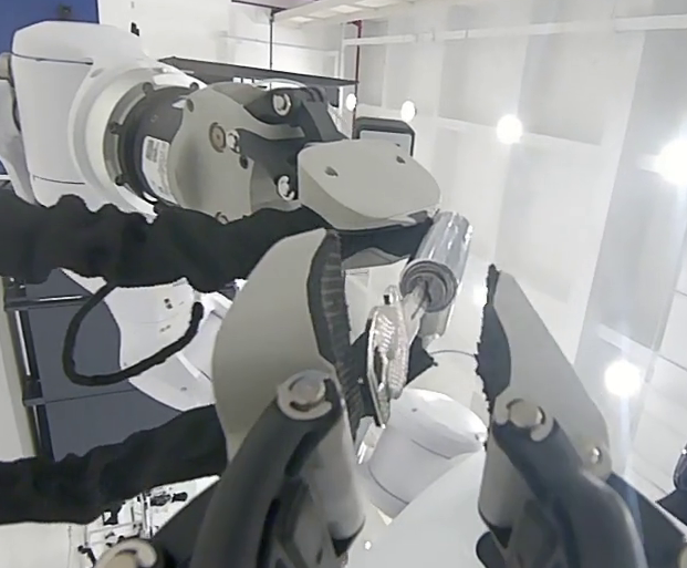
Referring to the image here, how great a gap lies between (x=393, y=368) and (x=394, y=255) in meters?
0.072

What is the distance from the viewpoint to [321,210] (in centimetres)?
18.4

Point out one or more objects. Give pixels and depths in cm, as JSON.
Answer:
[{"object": "key", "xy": [387, 349], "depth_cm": 12.4}, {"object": "lock", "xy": [443, 247], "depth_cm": 17.1}]

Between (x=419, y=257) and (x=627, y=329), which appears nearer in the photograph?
(x=419, y=257)

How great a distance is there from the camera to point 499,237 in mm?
6208

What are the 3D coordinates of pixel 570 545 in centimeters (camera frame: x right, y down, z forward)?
(3.1, 3.6, 6.7)

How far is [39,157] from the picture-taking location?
31.4 centimetres

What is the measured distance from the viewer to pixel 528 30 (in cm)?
543.4

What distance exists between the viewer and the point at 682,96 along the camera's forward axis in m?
4.607

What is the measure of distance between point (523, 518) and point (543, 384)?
0.078 feet

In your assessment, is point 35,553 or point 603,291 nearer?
point 35,553

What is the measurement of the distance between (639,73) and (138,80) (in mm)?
5934

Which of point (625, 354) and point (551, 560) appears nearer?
point (551, 560)

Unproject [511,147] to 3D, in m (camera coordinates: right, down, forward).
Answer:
(1.908, -1.559, 5.840)

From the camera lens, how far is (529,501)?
0.077 meters

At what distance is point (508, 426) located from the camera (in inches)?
3.33

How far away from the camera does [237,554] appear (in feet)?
0.234

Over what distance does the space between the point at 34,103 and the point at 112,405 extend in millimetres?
4337
